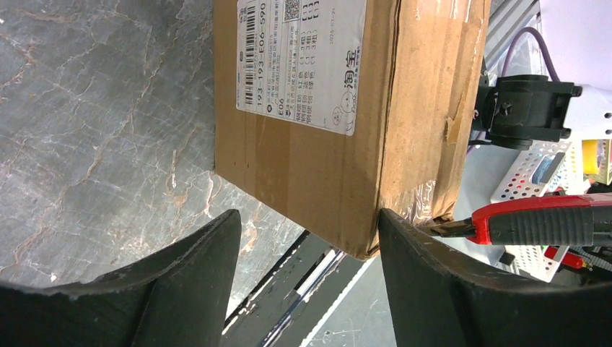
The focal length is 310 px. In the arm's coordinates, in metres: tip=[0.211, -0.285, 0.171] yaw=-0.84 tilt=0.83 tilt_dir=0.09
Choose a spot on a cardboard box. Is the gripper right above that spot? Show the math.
Cardboard box: at (324, 175)
Going straight down, the gripper lands at: (225, 167)
Offset right in the picture ≈ 0.013 m
Offset up in the picture ≈ 0.016 m (measured in the arm's xy plane; from this camera angle, the point appears below the landing spot)
Picture right, in the arm's axes = (cos(yaw), sin(yaw)) = (cos(-0.84), sin(-0.84)) = (0.667, -0.745)
Picture up, in the arm's axes = (-sin(yaw), cos(yaw)) = (0.745, 0.667)
Move = offset right × picture right + offset up × picture up = 0.013 × (0.667, -0.745) + 0.016 × (0.745, 0.667) = (0.021, 0.001) m
New position = tip + move = (0.211, -0.285) + (0.021, 0.001) = (0.232, -0.284) m
Length of the move = √(0.021² + 0.001²) = 0.021 m
Lined up (within 0.02 m)? 0.021 ≥ 0.02, so no
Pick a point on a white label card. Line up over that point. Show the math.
White label card: at (300, 35)
Going straight down, the gripper lands at: (225, 167)
Offset right in the picture ≈ 0.014 m
Offset up in the picture ≈ 0.084 m
Picture right, in the arm's axes = (cos(yaw), sin(yaw)) = (cos(-0.84), sin(-0.84)) = (0.667, -0.745)
Picture up, in the arm's axes = (-sin(yaw), cos(yaw)) = (0.745, 0.667)
Move = offset right × picture right + offset up × picture up = 0.014 × (0.667, -0.745) + 0.084 × (0.745, 0.667) = (0.072, 0.046) m
New position = tip + move = (0.211, -0.285) + (0.072, 0.046) = (0.283, -0.239) m
Length of the move = √(0.072² + 0.046²) = 0.085 m
Lined up before the move (within 0.02 m)? 0.085 ≥ 0.02, so no
